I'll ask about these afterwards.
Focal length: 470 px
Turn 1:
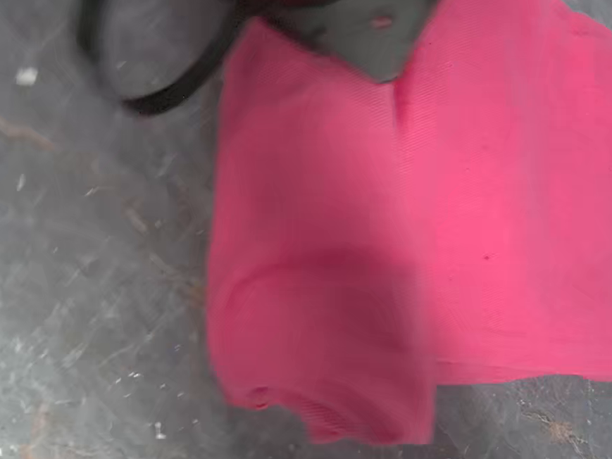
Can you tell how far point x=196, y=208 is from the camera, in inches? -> around 9.6 inches
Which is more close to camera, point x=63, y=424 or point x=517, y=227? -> point x=63, y=424
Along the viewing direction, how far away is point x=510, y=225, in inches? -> around 13.4 inches
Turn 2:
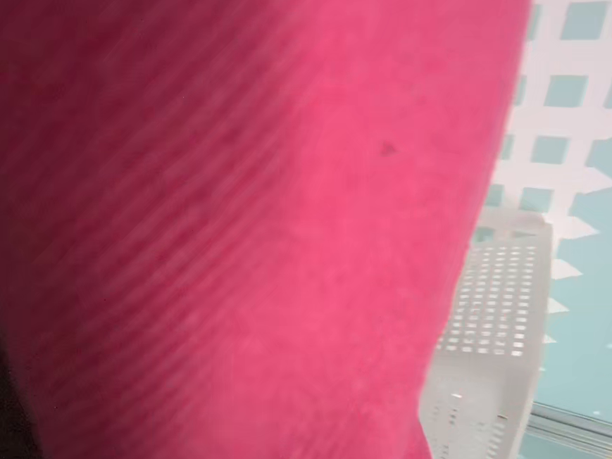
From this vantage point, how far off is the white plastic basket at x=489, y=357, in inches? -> around 17.6 inches
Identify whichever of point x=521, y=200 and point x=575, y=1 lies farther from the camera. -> point x=521, y=200
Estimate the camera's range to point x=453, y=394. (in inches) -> around 18.2 inches
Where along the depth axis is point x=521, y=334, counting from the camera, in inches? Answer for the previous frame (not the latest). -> around 13.2 inches
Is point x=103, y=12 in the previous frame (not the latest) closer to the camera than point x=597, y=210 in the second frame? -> yes
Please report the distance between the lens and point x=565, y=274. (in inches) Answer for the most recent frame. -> around 24.7 inches
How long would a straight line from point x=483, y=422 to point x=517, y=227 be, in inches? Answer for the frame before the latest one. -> around 4.9 inches
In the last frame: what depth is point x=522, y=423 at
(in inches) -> around 16.5 inches
